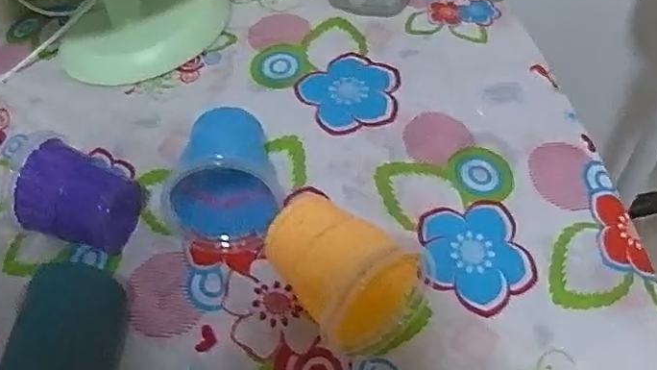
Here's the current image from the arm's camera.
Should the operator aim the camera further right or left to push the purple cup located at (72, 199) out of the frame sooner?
right
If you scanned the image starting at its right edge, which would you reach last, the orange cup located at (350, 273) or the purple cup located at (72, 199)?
the purple cup
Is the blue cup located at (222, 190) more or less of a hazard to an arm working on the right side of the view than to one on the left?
less
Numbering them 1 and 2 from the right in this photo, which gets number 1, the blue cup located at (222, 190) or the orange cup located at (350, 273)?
the orange cup
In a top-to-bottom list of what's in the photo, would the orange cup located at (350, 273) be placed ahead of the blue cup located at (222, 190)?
no
